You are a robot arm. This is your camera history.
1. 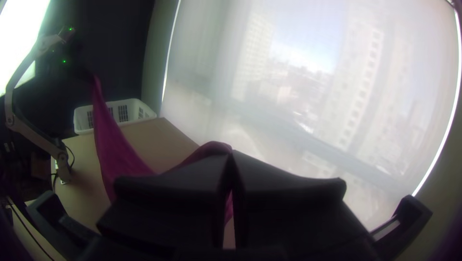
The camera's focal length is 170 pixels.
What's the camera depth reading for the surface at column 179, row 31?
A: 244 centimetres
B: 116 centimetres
B: 116 centimetres

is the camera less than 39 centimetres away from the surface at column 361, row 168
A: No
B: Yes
A: No

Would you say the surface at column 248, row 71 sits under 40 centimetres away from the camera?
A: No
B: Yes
A: No

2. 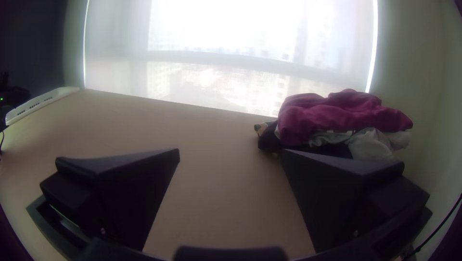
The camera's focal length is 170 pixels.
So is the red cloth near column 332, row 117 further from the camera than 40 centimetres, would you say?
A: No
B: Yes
A: No

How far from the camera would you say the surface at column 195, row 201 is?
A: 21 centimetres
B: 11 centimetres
A: 21 centimetres

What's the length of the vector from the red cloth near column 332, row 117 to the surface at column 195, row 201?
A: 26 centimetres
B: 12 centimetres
A: 26 centimetres

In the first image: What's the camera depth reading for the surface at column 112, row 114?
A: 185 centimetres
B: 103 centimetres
B: 103 centimetres

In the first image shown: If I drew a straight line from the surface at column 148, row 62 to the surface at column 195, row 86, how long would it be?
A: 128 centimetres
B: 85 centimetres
B: 85 centimetres

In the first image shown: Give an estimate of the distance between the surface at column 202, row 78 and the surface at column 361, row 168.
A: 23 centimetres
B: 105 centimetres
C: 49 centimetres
B: 105 centimetres

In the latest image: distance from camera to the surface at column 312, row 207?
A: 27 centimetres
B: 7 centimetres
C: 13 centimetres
B: 7 centimetres

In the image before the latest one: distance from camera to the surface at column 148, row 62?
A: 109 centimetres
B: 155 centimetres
B: 155 centimetres

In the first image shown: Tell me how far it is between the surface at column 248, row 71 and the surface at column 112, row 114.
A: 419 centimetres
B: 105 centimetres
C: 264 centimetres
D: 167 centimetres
B: 105 centimetres

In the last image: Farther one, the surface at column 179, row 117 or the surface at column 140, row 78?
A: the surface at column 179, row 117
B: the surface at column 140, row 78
B: the surface at column 140, row 78

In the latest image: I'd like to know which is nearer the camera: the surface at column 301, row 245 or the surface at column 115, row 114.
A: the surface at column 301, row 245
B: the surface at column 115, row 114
A: the surface at column 301, row 245

